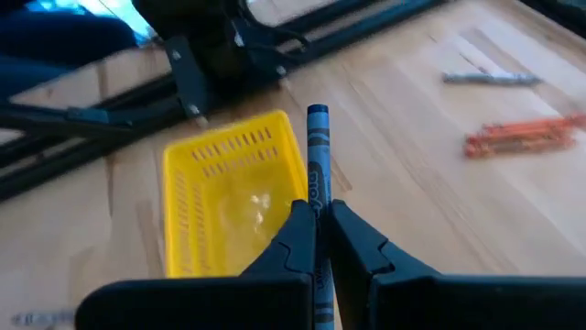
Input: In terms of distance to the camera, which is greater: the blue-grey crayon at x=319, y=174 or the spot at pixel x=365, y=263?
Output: blue-grey crayon at x=319, y=174
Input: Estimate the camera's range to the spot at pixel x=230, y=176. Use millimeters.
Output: 298
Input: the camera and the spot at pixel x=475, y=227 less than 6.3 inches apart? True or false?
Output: False.
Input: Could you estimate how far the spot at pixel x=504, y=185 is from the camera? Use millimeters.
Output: 256
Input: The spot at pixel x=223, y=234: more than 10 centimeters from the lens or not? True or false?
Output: True.
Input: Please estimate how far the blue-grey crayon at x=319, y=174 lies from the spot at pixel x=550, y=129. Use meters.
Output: 0.28
